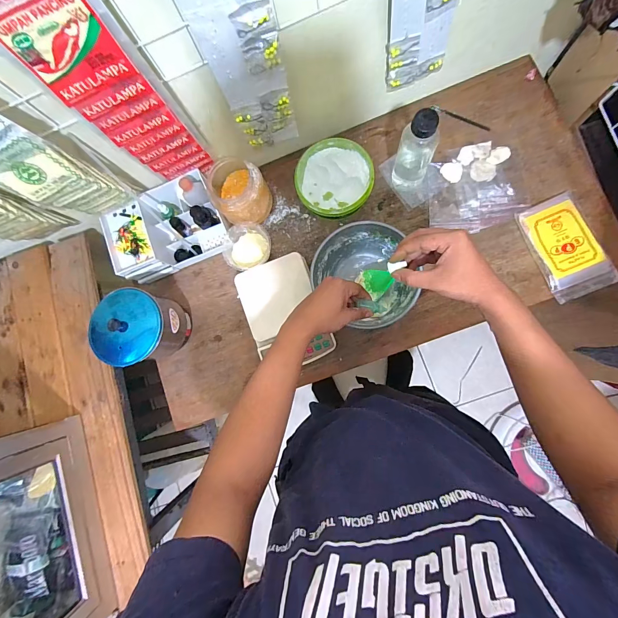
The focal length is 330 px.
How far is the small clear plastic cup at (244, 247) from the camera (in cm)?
70.7
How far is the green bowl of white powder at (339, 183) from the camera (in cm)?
68.9
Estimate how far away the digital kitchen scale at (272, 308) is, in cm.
68.6
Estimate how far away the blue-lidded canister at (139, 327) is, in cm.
65.4
